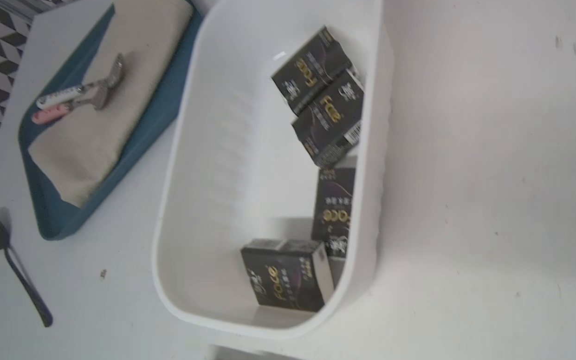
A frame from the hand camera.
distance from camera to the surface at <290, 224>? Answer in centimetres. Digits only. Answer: 26.4
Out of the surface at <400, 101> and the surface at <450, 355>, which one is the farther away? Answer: surface at <400, 101>
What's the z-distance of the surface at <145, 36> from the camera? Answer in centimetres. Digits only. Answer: 42.9
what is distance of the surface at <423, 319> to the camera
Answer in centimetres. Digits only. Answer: 18.8
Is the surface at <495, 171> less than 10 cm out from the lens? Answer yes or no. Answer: No
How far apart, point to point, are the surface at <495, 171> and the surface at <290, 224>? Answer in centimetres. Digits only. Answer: 16.2
